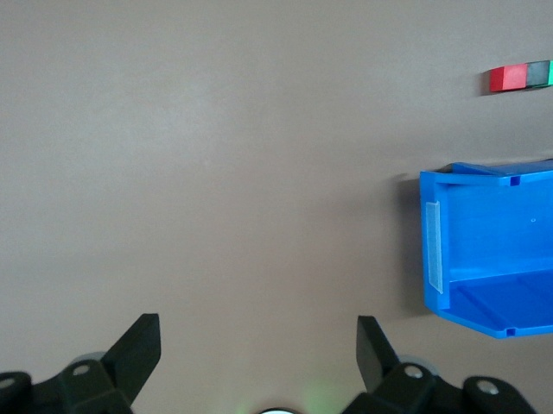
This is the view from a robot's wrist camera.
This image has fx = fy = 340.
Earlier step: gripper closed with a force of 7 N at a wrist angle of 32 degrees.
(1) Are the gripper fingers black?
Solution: Yes, the gripper fingers are black.
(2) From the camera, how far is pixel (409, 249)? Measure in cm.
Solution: 60.9 cm
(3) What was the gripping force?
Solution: 7 N
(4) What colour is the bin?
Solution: The bin is blue.
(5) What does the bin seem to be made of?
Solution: It seems to be made of plastic.
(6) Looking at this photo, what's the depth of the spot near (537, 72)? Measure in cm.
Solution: 51.1 cm
